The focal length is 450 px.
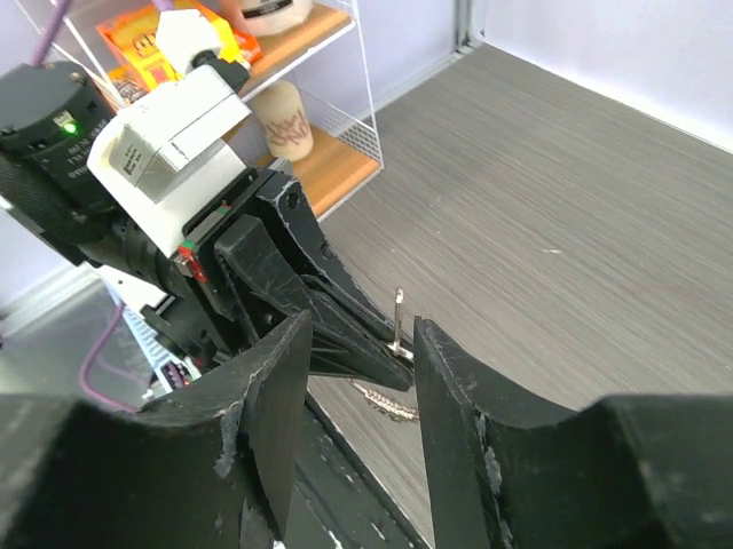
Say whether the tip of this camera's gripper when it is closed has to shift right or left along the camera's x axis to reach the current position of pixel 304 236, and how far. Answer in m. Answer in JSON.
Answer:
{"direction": "left", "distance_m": 0.028}

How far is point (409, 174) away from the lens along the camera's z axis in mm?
732

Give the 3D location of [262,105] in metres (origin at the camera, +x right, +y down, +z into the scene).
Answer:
(-0.161, -0.258, 0.684)

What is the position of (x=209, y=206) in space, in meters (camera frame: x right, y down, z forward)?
(-0.071, -0.030, 0.199)

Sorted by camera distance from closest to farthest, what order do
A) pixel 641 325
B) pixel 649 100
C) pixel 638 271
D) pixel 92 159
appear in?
pixel 92 159 < pixel 641 325 < pixel 638 271 < pixel 649 100

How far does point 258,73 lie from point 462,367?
49.6cm

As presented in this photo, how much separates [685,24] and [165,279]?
77.6cm

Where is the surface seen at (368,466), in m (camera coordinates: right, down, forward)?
(0.000, 0.212, 0.492)

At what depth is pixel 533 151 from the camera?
72.4 centimetres

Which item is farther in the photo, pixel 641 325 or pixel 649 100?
pixel 649 100

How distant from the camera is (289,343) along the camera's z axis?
11.5cm

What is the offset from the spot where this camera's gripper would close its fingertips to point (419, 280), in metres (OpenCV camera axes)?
(0.073, -0.009, 0.467)

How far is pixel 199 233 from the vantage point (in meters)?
0.190

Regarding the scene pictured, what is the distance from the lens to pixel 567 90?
0.797 meters

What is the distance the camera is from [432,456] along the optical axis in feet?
0.354

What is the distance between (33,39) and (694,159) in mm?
899

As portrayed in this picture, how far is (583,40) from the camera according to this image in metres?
0.766

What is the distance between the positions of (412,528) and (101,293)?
55.6 cm

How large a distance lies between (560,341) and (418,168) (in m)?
0.355

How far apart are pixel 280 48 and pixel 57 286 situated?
19.47 inches

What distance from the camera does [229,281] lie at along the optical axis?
20.0 centimetres

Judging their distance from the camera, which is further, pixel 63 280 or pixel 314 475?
pixel 63 280

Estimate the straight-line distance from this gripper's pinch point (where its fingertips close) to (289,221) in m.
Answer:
0.079

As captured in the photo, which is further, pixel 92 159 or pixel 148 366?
pixel 148 366

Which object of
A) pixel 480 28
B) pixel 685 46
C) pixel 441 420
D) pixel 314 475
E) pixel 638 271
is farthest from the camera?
pixel 480 28

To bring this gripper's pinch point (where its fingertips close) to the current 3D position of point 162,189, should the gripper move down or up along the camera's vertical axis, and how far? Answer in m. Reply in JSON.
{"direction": "up", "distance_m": 0.050}

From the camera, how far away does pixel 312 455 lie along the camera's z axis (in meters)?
0.505
